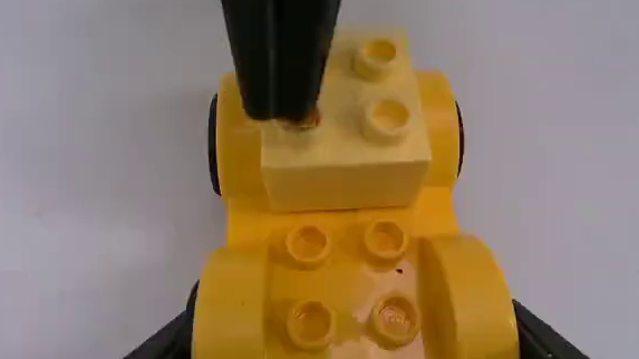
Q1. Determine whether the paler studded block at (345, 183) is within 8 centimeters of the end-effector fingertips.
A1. yes

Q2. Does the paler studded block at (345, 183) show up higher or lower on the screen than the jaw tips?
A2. higher

